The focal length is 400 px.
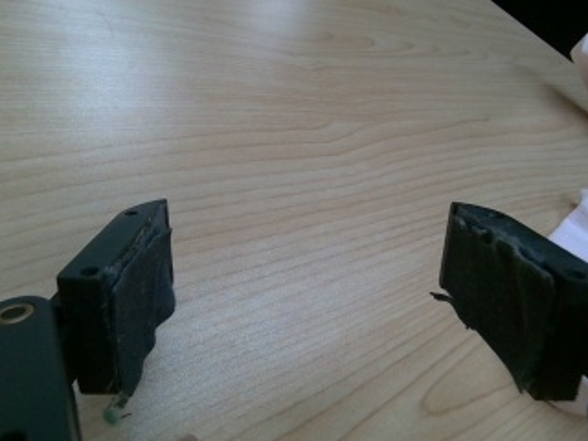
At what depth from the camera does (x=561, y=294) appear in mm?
66

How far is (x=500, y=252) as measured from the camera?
0.258ft

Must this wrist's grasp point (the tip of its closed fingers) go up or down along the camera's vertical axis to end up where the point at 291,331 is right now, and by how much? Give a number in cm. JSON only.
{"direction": "down", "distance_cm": 2.7}

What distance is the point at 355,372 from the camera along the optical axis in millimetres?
121

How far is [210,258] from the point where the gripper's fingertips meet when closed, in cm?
3.2

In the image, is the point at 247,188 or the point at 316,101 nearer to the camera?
the point at 247,188

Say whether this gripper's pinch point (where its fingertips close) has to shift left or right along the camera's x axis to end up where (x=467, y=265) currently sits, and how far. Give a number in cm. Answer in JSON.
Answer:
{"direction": "right", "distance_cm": 3.5}

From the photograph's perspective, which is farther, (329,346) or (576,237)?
(576,237)

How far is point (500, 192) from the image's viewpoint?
23.6 cm

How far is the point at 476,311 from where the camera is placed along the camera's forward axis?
0.087 meters

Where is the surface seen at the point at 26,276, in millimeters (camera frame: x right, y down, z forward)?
(-69, 14, 98)

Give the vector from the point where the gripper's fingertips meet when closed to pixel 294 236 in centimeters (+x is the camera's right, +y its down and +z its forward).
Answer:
(-0.3, -0.1, 3.3)

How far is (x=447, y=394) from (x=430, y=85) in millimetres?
239

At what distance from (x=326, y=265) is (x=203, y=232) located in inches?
1.78

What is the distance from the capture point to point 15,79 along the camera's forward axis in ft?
0.452

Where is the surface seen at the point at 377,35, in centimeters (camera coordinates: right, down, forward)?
(6.7, -15.0, 32.7)

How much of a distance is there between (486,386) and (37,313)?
0.451 feet

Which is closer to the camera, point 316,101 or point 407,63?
point 316,101

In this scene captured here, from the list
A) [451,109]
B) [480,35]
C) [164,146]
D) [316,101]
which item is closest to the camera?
[164,146]

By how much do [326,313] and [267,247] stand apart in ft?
0.097

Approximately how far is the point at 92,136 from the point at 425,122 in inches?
7.77

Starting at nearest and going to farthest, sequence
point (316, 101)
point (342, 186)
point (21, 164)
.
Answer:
point (21, 164)
point (342, 186)
point (316, 101)

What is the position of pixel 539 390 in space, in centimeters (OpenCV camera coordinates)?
(4.3, 3.0, 7.3)

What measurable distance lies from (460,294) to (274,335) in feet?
0.173

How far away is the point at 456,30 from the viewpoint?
44.0 centimetres

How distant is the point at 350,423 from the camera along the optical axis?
110 millimetres

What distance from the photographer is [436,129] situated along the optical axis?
0.256 m
